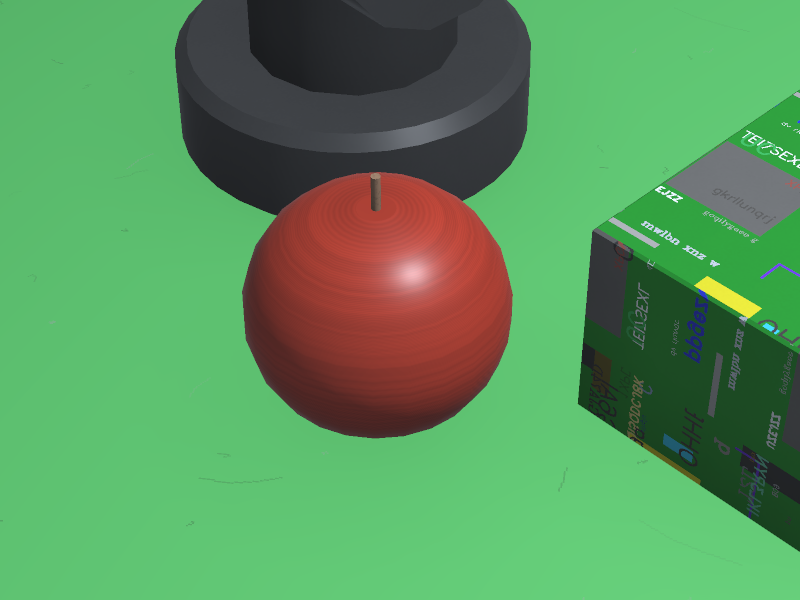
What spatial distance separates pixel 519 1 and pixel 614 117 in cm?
7.5

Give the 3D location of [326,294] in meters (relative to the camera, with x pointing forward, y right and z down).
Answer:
(0.460, -0.018, -0.001)

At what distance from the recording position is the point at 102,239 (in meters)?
0.56

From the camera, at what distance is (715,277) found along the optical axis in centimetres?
45.5

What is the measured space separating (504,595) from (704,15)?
27.1cm

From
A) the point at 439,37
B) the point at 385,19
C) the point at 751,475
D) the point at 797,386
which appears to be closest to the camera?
the point at 797,386

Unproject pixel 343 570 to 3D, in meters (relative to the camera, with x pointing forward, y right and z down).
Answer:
(0.468, -0.014, 0.067)

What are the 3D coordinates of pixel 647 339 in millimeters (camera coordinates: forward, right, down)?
(474, 63, 10)

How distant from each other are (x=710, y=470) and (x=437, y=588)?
7.8 centimetres

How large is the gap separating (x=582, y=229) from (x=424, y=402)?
11.8 centimetres

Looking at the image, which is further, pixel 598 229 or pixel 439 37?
pixel 439 37

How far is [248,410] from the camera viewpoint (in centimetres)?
51.0

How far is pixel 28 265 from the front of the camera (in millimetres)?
555

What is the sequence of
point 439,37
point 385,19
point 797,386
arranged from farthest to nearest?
point 439,37 > point 385,19 > point 797,386

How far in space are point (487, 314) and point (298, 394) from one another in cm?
5.2

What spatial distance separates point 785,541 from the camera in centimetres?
47.3

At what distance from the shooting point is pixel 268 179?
0.56 m

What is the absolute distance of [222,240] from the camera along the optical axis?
22.20 inches

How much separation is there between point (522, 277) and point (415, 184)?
0.08 m

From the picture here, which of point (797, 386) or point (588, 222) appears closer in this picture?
point (797, 386)

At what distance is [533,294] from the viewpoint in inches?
21.46

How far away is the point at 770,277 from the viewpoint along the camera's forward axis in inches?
17.90

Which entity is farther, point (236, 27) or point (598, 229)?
point (236, 27)
